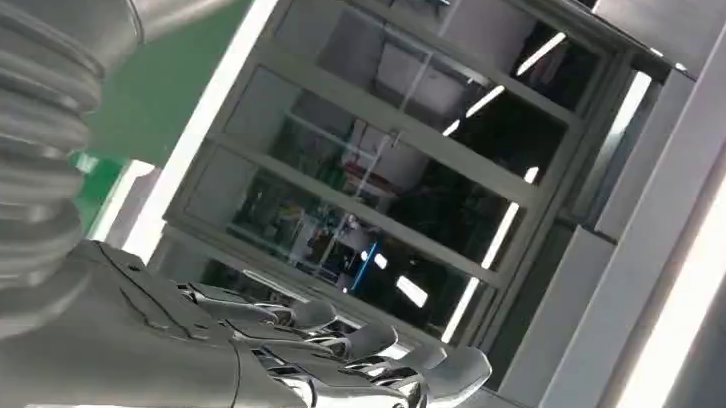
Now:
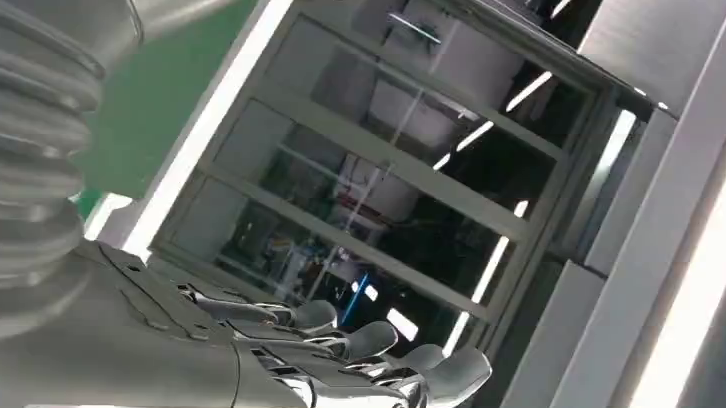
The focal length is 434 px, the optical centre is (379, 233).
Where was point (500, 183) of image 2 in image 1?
[510, 149]
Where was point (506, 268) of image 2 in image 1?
[515, 234]
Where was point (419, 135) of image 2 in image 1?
[428, 101]
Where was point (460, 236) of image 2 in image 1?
[470, 203]
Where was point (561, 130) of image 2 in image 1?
[574, 93]
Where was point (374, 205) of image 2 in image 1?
[383, 173]
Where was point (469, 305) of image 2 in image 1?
[479, 271]
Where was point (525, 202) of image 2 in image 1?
[535, 168]
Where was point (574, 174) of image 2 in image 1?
[586, 139]
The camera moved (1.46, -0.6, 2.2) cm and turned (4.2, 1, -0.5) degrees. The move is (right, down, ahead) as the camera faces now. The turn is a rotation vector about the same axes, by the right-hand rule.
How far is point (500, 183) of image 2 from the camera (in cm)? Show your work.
In image 1: (510, 149)
Lens distortion: small
Without the rotation = (510, 149) rotated by (-4.2, -1, 0.5) degrees = (501, 183)
Disparity in x = 501 - 500 = 1 px, too small to triangulate
Depth by eye: about 326.1 cm
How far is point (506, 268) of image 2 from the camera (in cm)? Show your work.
In image 1: (515, 234)
Lens distortion: small
Without the rotation = (515, 234) rotated by (-4.2, -1, 0.5) degrees = (507, 267)
Disparity in x = 507 - 506 = 1 px, too small to triangulate
Depth by eye: about 315.8 cm
